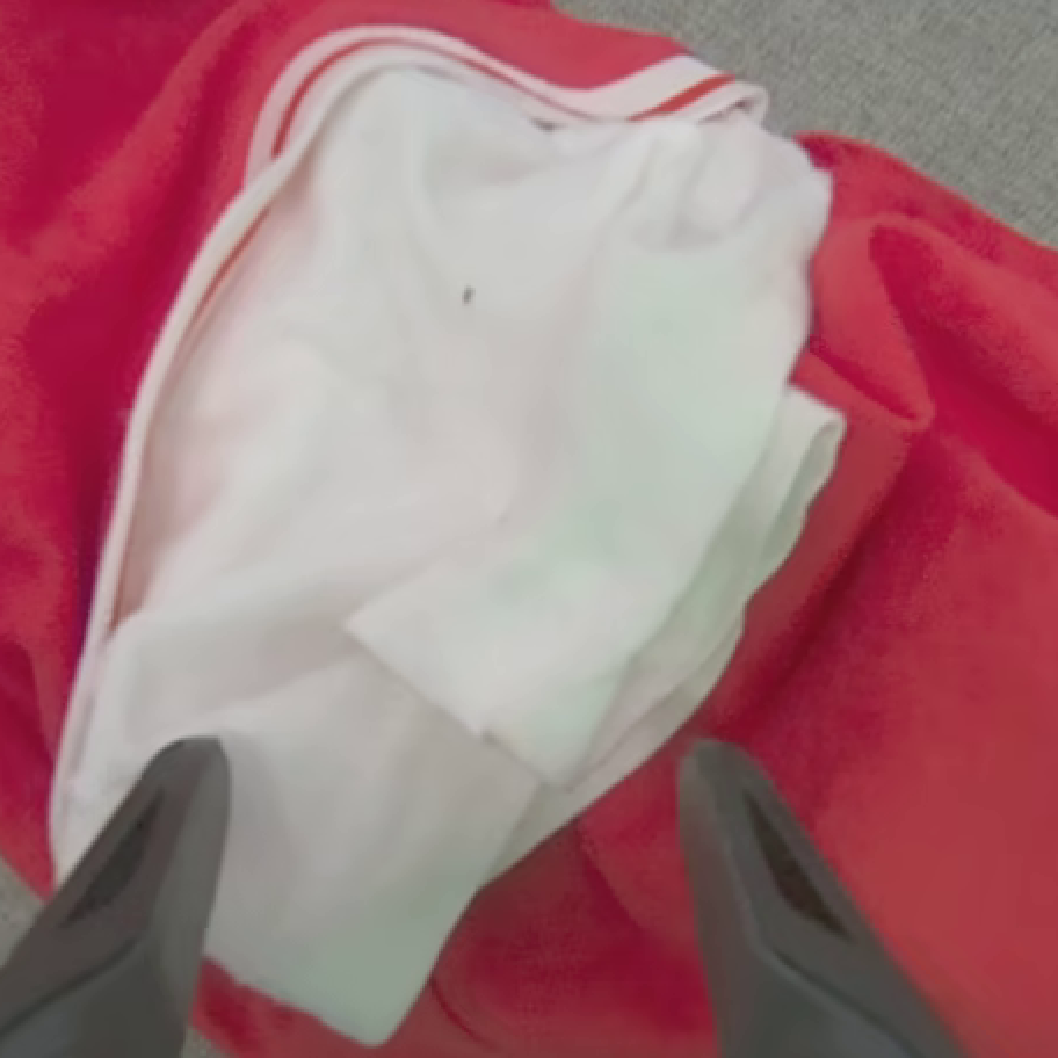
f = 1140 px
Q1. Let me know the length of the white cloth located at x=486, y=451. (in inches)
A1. About 3.8 in.

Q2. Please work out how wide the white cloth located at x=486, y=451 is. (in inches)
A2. About 2.6 in.

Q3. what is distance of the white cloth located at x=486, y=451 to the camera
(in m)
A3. About 0.110 m.

